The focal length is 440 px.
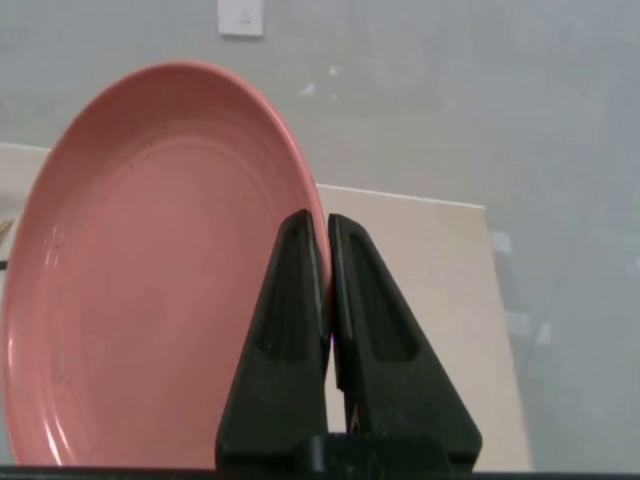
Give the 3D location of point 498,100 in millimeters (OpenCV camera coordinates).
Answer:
(288, -228, 734)

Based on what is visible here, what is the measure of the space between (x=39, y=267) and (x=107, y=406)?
72 mm

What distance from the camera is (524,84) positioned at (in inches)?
28.05

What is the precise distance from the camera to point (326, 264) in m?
0.107

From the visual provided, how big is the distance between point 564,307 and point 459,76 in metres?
0.506

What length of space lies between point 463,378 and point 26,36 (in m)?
1.033

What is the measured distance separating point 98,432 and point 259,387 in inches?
5.12

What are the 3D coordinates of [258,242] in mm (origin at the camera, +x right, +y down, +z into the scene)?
(-21, 1, 147)

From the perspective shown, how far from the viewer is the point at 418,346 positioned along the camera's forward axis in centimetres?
8.5

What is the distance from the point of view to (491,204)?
32.59 inches

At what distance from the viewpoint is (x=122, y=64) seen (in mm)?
846

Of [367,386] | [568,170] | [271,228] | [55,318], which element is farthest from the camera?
[568,170]

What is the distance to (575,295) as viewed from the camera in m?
0.884

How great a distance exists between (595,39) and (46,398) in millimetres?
794

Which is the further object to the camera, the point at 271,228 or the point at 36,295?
the point at 36,295

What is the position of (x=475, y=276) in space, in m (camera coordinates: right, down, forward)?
(0.229, 0.054, 0.670)

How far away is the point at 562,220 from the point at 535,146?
0.505 feet

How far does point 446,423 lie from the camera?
0.072 m

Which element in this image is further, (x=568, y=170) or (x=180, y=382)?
(x=568, y=170)

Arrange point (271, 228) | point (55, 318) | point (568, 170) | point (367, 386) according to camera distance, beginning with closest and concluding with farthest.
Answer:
point (367, 386), point (271, 228), point (55, 318), point (568, 170)

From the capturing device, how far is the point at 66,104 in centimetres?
92.8

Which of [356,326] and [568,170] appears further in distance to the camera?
[568,170]

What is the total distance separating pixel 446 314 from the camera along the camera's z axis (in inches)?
23.15
